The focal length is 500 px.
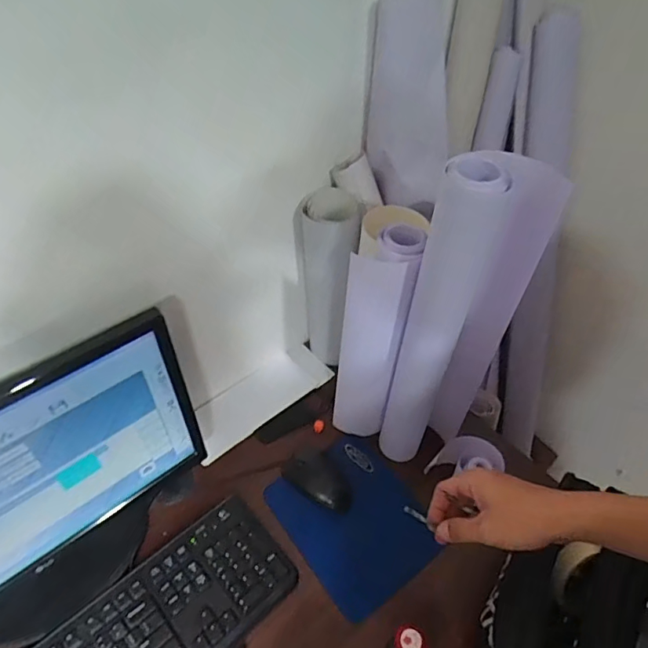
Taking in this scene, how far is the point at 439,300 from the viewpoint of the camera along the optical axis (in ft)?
2.026

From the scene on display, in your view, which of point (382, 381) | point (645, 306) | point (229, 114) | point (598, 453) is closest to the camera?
point (229, 114)

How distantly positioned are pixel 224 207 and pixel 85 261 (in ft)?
0.663

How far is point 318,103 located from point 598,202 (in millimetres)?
525

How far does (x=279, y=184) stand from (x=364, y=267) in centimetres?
19.5

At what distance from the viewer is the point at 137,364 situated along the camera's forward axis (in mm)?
508

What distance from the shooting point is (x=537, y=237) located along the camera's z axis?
0.508 m

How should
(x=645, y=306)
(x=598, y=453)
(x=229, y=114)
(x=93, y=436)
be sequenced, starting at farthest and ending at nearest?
(x=598, y=453)
(x=645, y=306)
(x=229, y=114)
(x=93, y=436)

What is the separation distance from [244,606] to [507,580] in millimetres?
328

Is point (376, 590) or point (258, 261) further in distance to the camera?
point (258, 261)

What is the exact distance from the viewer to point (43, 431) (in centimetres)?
47.1

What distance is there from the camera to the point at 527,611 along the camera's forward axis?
598 millimetres

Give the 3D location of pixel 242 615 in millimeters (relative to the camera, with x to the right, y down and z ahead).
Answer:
(-100, 355, 604)

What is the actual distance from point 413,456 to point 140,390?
420 mm

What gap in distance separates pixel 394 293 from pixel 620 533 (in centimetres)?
31.1

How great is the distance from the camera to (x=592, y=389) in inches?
39.19

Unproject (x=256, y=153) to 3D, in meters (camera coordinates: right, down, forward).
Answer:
(-0.086, -0.218, 0.635)

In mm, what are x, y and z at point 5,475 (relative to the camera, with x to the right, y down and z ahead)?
(-299, 143, 466)

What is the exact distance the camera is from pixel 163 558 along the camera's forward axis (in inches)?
25.12

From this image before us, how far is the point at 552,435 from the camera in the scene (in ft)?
3.753

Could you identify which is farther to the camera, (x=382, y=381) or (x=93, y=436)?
(x=382, y=381)

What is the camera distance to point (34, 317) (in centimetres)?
50.1
